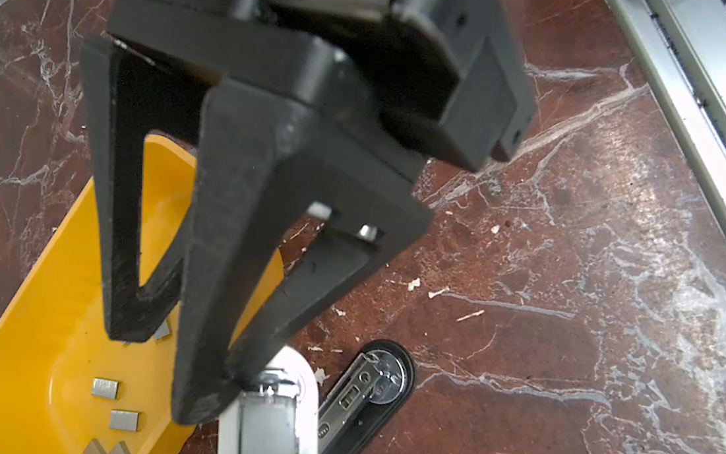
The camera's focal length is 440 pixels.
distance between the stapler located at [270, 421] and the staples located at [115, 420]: 28.0 cm.
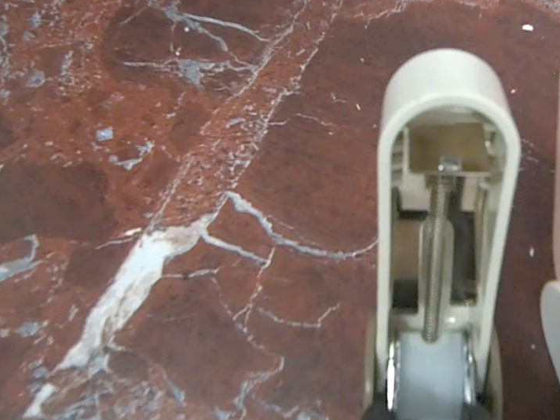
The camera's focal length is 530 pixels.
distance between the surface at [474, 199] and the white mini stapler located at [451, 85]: 1.9 cm.
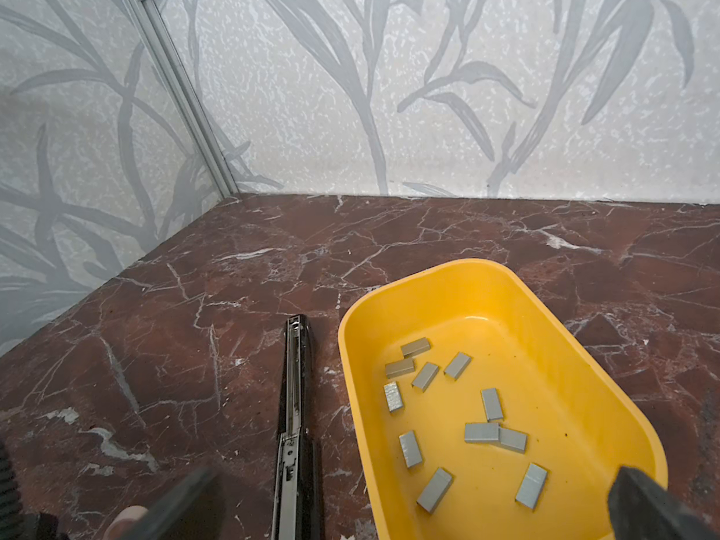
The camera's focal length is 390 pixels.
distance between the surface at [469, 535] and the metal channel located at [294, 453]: 14.0 cm.
